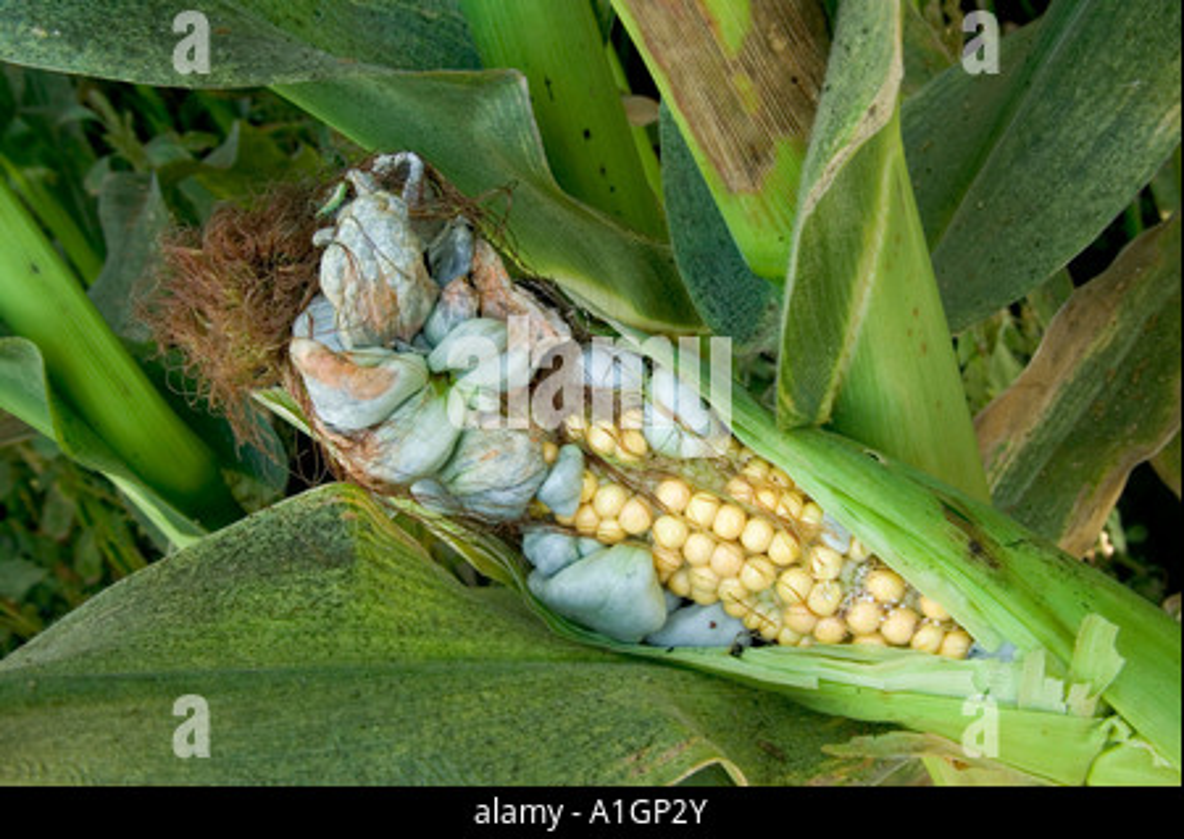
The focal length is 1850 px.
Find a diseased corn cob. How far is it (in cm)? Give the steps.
Position in the image: (574, 477)
Opposite edges: (322, 277), (964, 656)
Size in the image = √((964 - 322)² + (656 - 277)²) = 746 px
Physical size ≈ 19.0 cm
Distance from the camera = focal length · physical size / size in the image = 1850 · 19.0 / 746 = 47.1 cm
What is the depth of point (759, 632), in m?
0.480
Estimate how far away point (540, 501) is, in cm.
48.1
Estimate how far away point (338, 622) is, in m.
0.440
